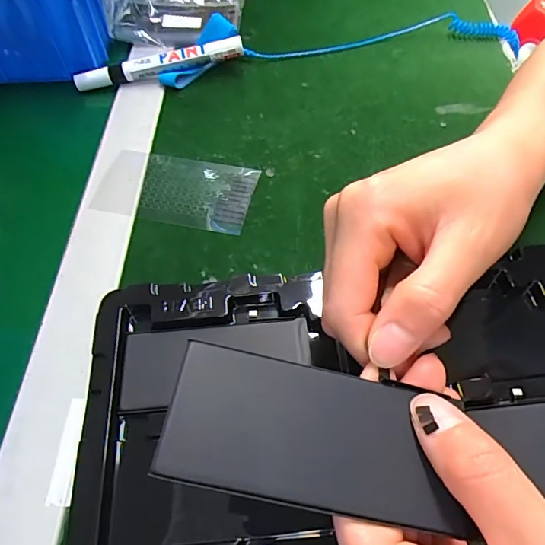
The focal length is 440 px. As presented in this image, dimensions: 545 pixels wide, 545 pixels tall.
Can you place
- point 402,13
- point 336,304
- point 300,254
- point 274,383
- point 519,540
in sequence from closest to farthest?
point 519,540 → point 274,383 → point 336,304 → point 300,254 → point 402,13

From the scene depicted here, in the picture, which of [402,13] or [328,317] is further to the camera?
[402,13]

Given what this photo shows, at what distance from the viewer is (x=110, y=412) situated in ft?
0.74

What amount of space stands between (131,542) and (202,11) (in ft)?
1.42

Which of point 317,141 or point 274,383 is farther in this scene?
point 317,141

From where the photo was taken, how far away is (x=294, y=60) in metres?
0.38

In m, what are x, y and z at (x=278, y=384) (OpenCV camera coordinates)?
(0.002, 0.037, 0.147)

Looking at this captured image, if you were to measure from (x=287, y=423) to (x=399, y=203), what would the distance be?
0.09 meters

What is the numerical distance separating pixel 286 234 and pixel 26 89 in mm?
280

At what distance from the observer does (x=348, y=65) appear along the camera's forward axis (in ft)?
1.26

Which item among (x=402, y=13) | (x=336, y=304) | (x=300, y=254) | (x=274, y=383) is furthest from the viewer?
(x=402, y=13)

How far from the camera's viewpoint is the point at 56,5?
0.33 metres

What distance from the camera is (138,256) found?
283 mm

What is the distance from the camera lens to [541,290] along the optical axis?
0.25 m

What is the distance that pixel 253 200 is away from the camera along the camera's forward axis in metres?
0.30

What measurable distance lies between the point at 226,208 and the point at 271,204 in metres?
0.03

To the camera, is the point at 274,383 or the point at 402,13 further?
the point at 402,13

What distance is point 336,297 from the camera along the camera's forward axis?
0.550ft

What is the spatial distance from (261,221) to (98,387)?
140 mm

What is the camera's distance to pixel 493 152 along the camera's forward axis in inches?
7.24

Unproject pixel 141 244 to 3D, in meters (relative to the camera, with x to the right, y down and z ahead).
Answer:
(-0.085, -0.018, 0.287)

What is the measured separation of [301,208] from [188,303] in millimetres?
102

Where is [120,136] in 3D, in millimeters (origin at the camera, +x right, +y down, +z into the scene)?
(-116, -104, 339)
